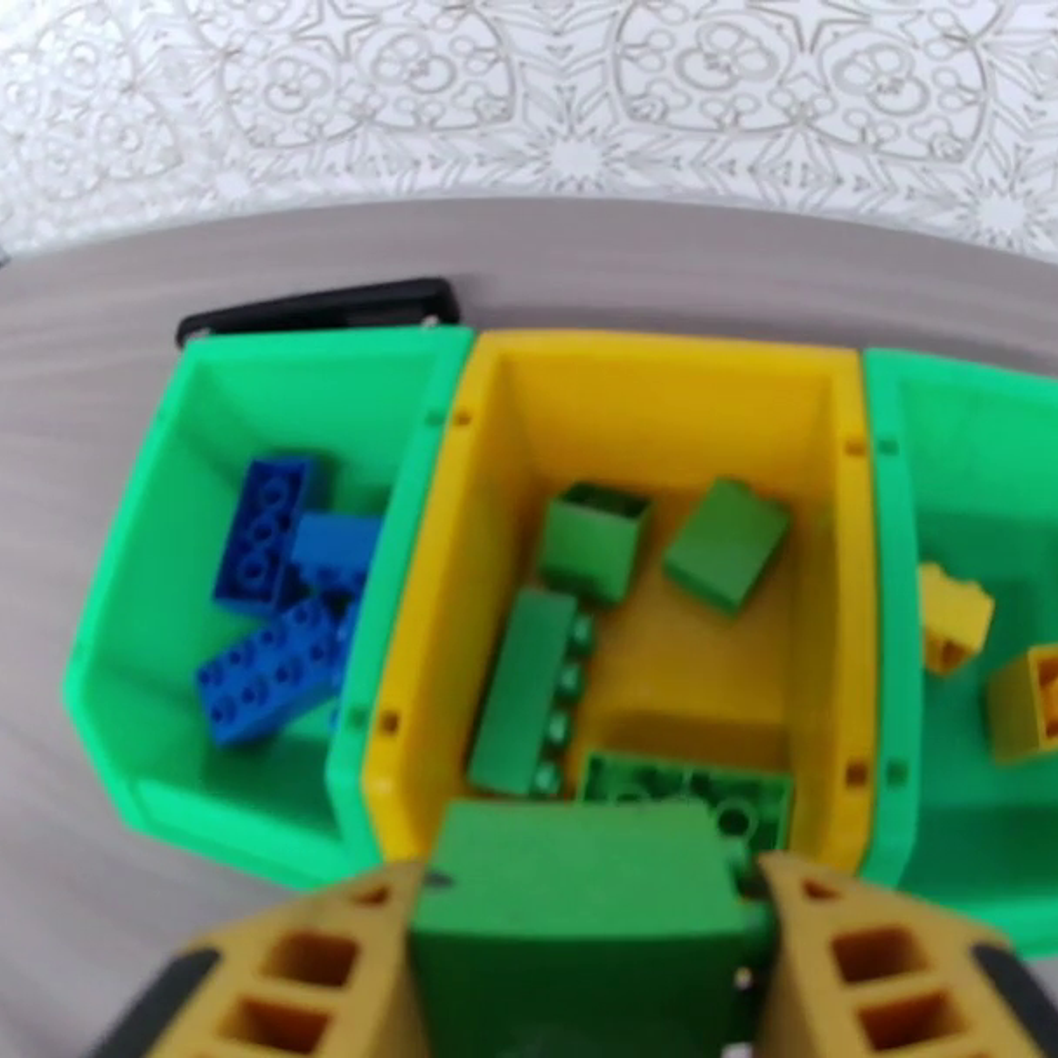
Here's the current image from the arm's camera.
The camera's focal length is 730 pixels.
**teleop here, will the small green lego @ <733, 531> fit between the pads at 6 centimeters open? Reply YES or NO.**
YES

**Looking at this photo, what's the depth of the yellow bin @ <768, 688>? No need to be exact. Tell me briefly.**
Approximately 24 centimeters.

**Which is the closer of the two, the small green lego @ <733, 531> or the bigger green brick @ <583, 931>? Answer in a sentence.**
The bigger green brick is closest.

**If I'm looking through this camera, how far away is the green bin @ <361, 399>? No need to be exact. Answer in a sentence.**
I'd estimate 25 centimeters.

